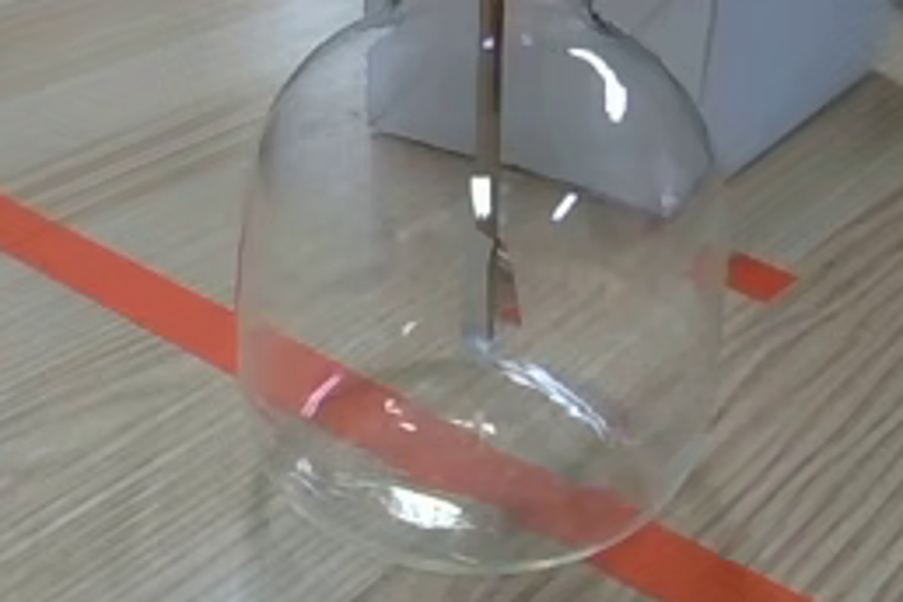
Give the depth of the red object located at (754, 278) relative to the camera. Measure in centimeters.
36.2 centimeters.
